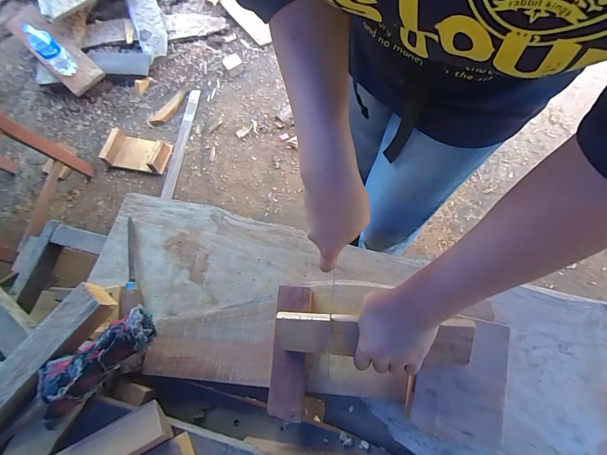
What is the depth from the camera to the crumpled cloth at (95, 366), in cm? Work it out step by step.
Edge pixels: (43, 416), (152, 319)
Actual size across the view ≈ 18.9 cm
Size in the image = √((152 - 43)² + (416 - 319)²) = 146 px
Focal length ≈ 320 px
Distance from the camera = focal length · actual size / size in the image = 320 · 18.9 / 146 = 41.4 cm
